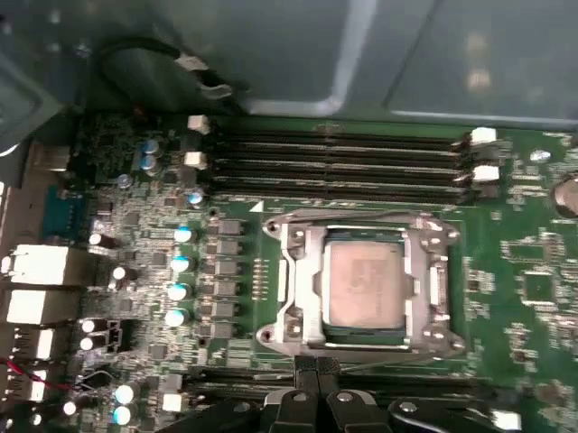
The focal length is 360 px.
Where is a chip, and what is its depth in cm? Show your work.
Location: (364, 281)
Edges: (363, 241), (363, 327)
Size in the image = 327 - 241 = 86 px
True size ≈ 4.2 cm
Depth = focal length · true size / size in the image = 360 · 4.2 / 86 = 17.6 cm
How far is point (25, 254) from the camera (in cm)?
15.5
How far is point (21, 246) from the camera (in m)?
0.156
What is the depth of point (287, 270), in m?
0.179
